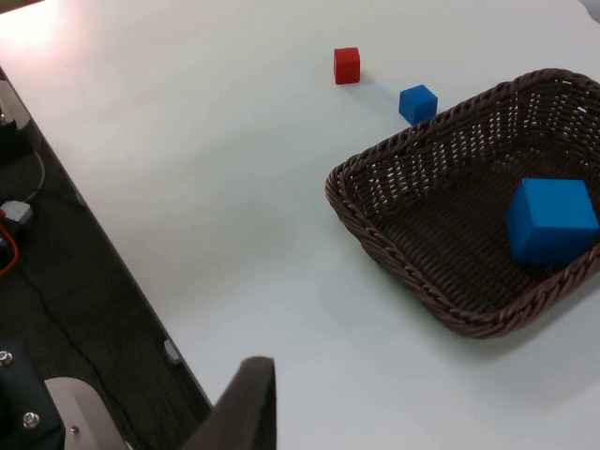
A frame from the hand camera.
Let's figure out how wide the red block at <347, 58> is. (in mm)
29

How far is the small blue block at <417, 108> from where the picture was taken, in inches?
23.8

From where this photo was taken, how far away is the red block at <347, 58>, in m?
0.661

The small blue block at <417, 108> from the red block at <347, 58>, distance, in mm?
114

